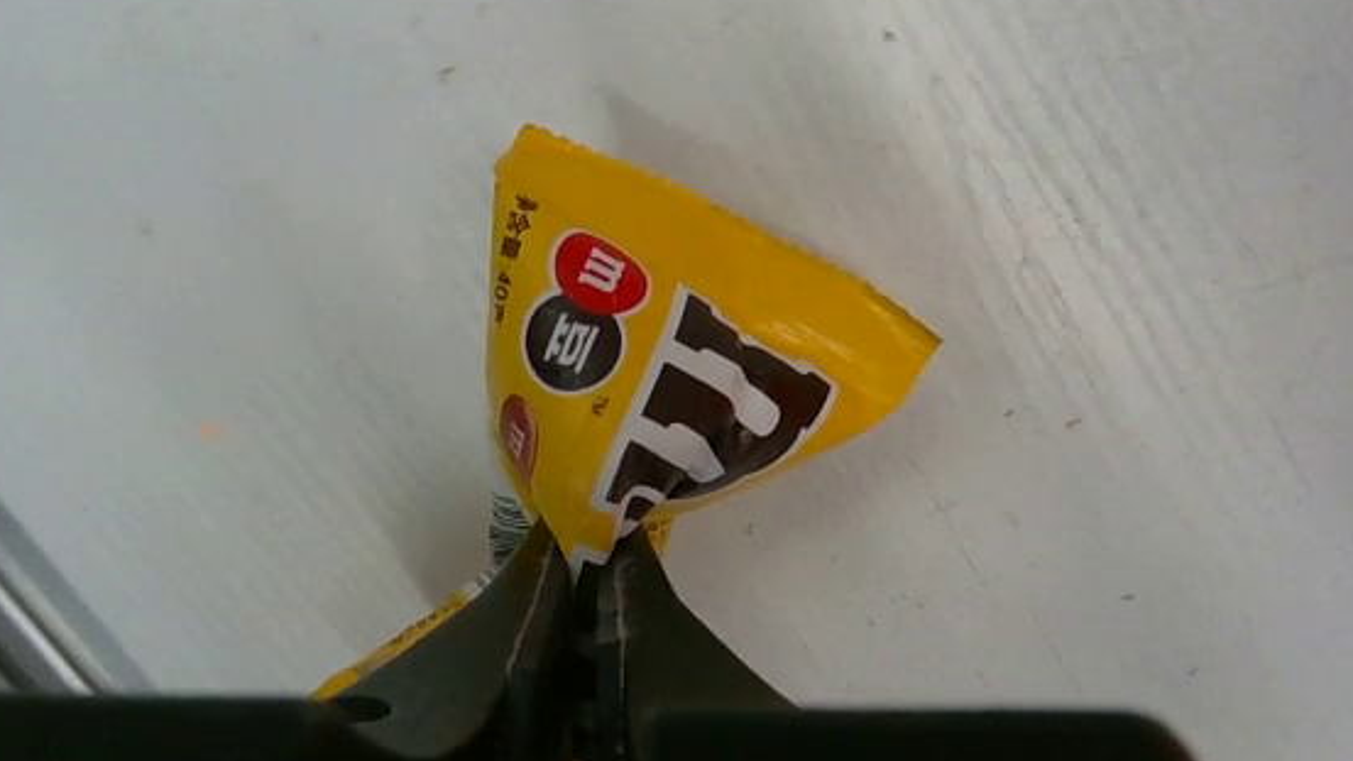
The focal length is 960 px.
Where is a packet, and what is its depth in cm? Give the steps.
Location: (676, 353)
Edge pixels: (487, 349), (925, 362)
Apparent size = √((925 - 487)² + (362 - 349)²) = 438 px
True size ≈ 6.0 cm
Distance from the camera = focal length · true size / apparent size = 960 · 6.0 / 438 = 13.2 cm
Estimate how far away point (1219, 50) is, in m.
0.139
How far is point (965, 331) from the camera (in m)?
0.158
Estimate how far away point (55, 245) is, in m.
0.180
